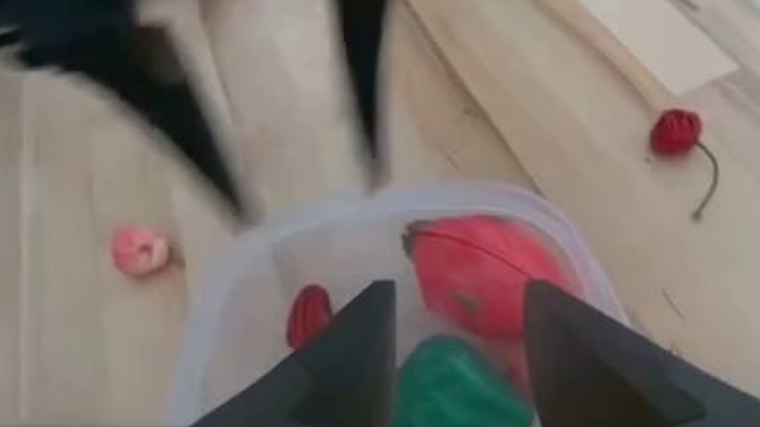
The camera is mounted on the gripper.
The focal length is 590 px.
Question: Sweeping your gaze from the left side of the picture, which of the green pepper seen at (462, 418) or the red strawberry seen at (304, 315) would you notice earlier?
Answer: the red strawberry

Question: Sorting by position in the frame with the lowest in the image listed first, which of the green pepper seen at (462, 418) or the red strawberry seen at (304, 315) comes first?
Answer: the green pepper

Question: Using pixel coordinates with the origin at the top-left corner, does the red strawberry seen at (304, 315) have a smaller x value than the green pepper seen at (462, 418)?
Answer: yes

